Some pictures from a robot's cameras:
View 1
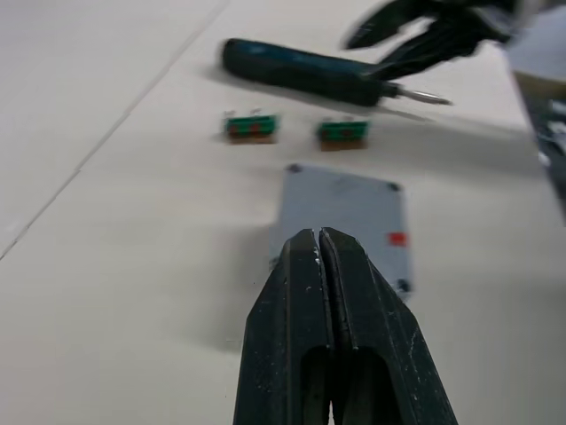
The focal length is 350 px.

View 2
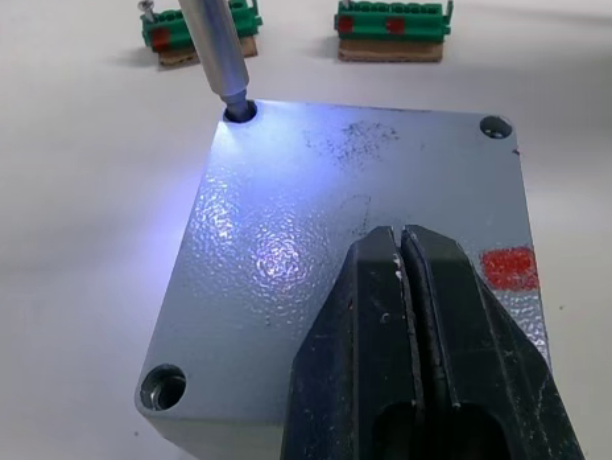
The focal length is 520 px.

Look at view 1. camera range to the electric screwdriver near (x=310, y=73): 0.324 meters.
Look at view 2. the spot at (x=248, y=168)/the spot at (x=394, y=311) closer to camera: The spot at (x=394, y=311).
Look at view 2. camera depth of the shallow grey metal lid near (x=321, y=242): 0.105 meters.
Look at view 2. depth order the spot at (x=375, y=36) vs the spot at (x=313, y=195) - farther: The spot at (x=375, y=36).
